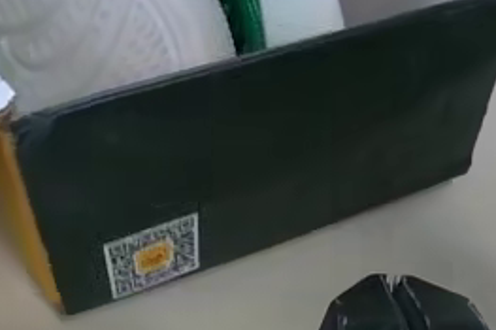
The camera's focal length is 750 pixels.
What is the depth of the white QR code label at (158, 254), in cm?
17.9
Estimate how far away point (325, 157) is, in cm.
18.5
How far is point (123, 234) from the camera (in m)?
0.171
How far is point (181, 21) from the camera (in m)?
0.169
